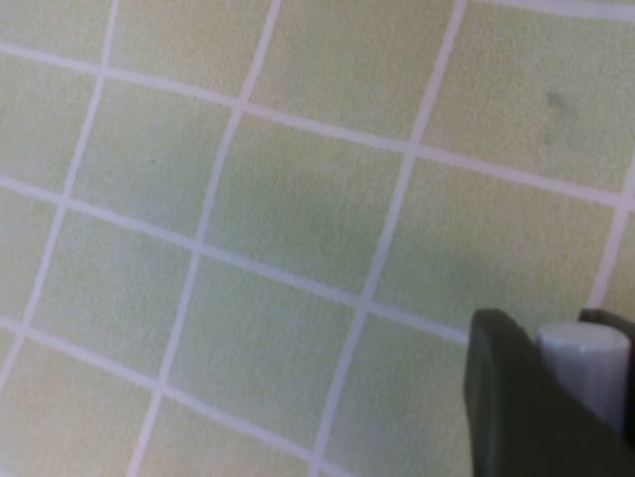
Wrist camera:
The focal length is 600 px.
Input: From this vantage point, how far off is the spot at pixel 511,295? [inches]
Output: I'd say 5.6 in.
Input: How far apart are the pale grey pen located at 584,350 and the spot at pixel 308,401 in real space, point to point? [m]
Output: Approximately 0.078 m.
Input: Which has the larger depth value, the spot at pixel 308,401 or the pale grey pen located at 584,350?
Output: The spot at pixel 308,401, it's more distant.
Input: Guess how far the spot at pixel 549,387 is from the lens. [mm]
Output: 84 mm.
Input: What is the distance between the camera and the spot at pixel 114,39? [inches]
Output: It's about 7.5 in away.
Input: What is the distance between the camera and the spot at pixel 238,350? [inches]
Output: 6.6 in, roughly.
